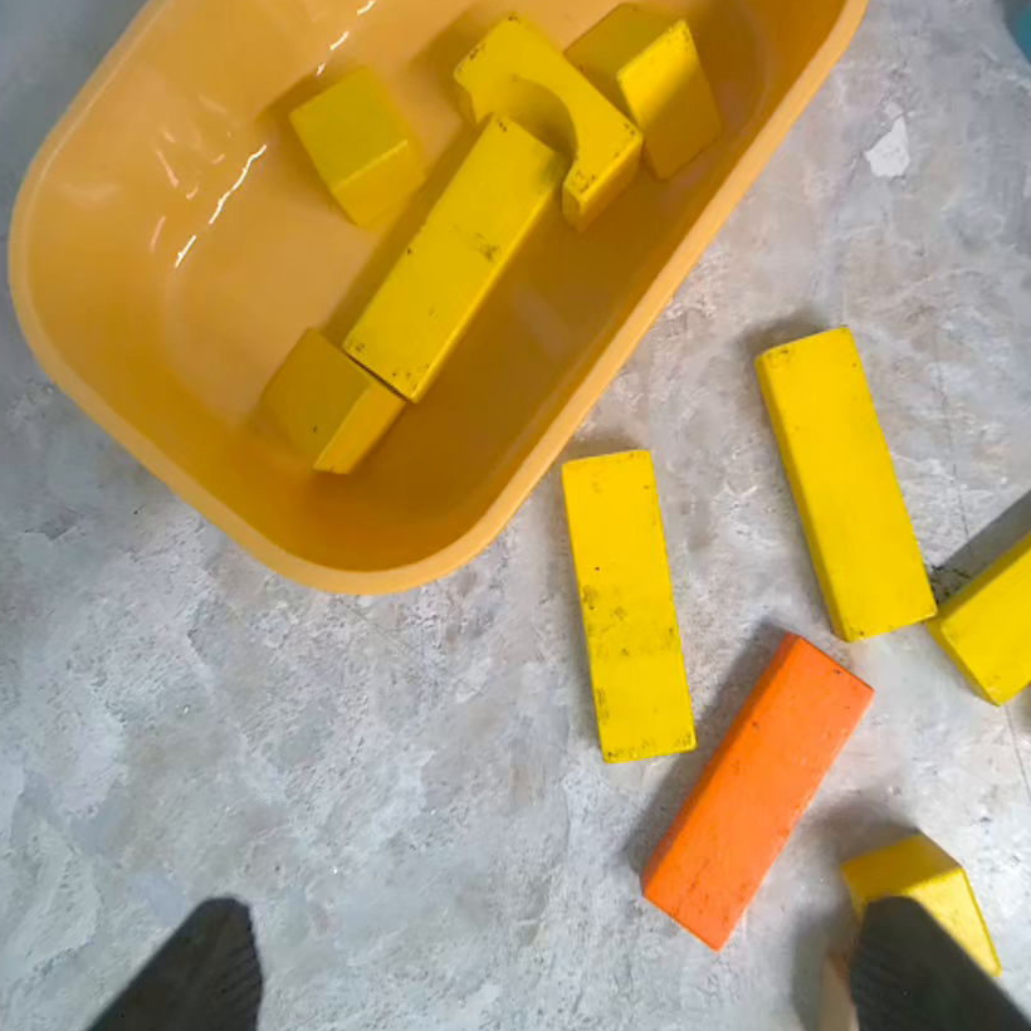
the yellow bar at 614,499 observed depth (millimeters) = 269
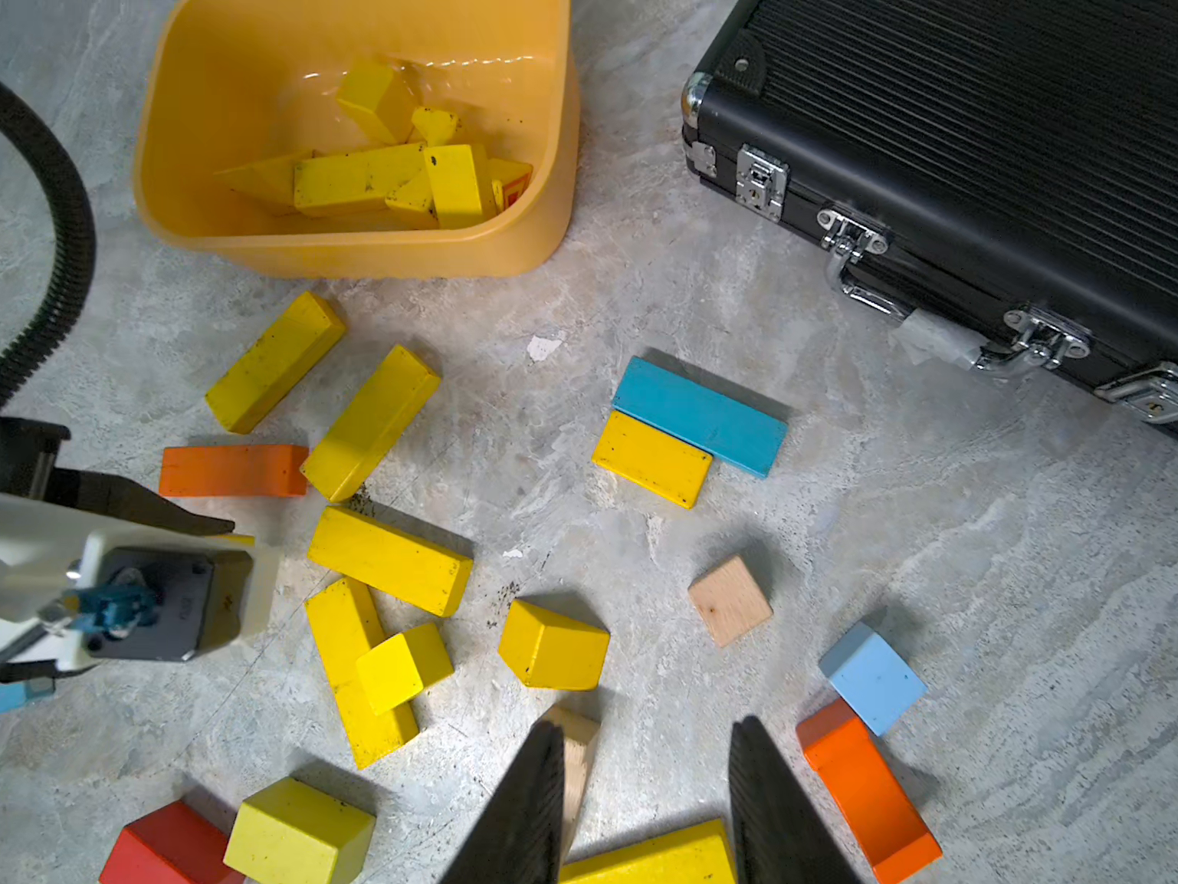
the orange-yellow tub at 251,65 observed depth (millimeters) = 340
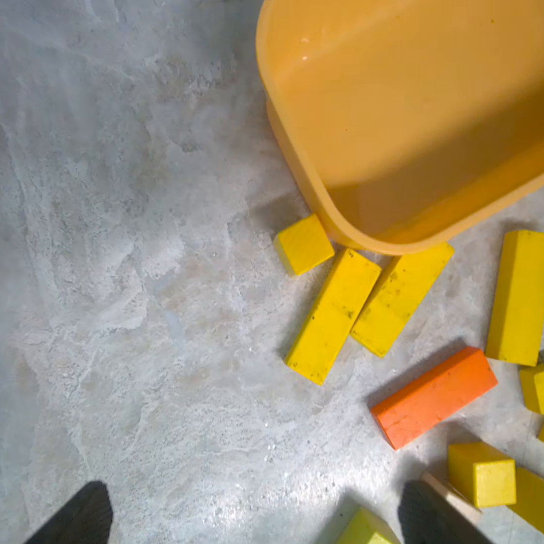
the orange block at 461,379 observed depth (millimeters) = 240
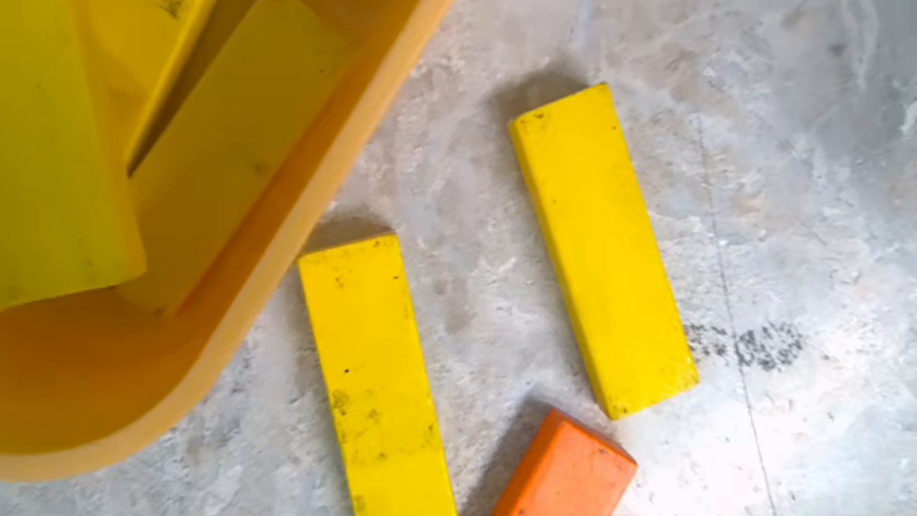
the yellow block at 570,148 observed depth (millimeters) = 212
